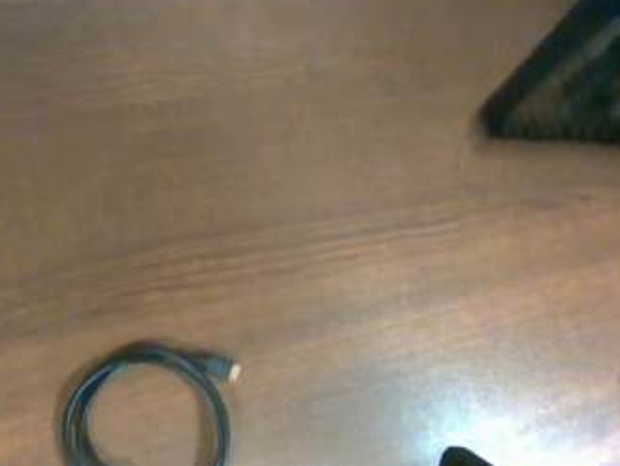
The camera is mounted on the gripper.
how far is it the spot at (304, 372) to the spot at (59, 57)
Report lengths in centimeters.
Somewhere around 33.2 centimeters.
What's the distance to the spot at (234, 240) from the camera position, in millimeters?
Roughly 510 millimeters.
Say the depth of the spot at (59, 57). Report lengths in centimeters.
About 49.3 centimeters.
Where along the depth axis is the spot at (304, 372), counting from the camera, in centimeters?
It's roughly 50.2 centimeters from the lens.
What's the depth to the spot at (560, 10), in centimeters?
It's 76.1 centimeters away.
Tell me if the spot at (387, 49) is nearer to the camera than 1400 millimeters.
Yes.
